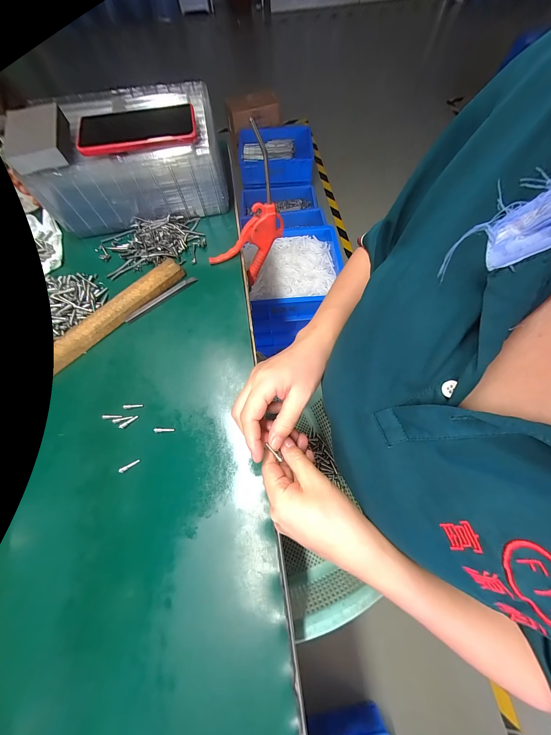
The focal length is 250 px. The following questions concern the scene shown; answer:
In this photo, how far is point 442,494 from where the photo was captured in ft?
0.54

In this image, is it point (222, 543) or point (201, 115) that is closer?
point (222, 543)

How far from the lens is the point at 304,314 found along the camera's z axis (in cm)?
83.8

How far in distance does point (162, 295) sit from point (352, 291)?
0.28m

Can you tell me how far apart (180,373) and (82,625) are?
27.5 cm

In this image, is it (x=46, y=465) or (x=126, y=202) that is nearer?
(x=46, y=465)

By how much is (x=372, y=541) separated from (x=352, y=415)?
3.82 inches

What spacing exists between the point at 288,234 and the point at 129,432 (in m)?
0.80

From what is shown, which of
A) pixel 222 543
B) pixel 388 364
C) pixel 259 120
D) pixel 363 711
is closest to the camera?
pixel 388 364

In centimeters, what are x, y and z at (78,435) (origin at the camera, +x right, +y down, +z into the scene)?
(-25.0, 8.7, 32.1)

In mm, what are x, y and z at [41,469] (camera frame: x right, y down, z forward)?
(-288, 125, 311)

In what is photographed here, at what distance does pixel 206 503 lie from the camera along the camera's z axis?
290 millimetres

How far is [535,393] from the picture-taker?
132mm

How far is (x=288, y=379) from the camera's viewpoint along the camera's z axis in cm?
24.3

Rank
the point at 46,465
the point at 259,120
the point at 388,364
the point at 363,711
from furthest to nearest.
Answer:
1. the point at 259,120
2. the point at 363,711
3. the point at 46,465
4. the point at 388,364

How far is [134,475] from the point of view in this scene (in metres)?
0.30

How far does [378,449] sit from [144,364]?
0.31m

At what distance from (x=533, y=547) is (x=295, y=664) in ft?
0.80

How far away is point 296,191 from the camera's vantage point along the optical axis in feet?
4.46

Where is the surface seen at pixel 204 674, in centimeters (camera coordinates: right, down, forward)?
(-6.7, 28.8, 23.8)

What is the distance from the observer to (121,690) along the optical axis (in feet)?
0.77

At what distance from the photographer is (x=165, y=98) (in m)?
0.39

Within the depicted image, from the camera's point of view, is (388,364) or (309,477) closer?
(388,364)
